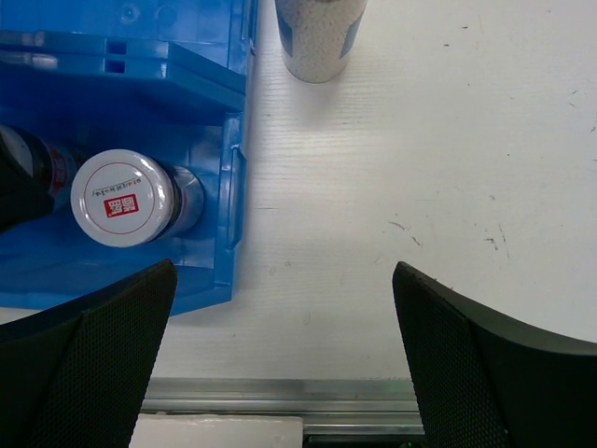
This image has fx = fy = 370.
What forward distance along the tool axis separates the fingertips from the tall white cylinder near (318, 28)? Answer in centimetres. The tall white cylinder near (318, 28): 15.1 cm.
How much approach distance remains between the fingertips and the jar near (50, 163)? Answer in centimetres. 11.2 cm along the approach axis.
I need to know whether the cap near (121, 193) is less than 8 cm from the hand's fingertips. no
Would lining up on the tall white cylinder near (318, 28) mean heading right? yes
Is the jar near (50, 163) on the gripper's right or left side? From what I can see, left.
